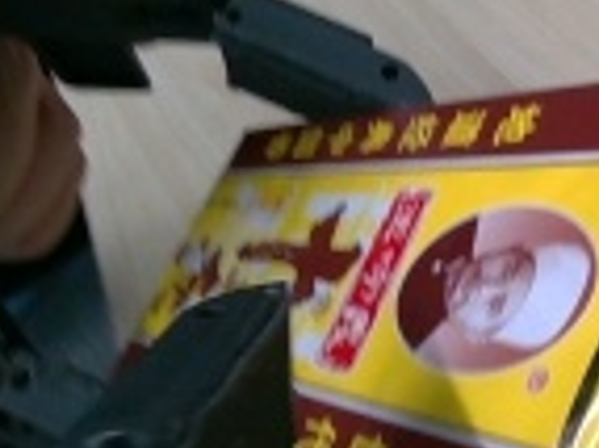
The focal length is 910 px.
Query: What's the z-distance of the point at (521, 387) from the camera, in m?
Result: Around 0.099 m
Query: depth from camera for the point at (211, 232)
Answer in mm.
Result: Around 177 mm
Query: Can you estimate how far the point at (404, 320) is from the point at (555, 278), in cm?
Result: Around 2.4 cm
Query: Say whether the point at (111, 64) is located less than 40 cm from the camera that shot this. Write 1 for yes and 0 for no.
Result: 1
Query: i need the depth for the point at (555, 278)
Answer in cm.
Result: Around 10.3 cm
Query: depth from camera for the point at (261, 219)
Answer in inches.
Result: Around 6.5 in
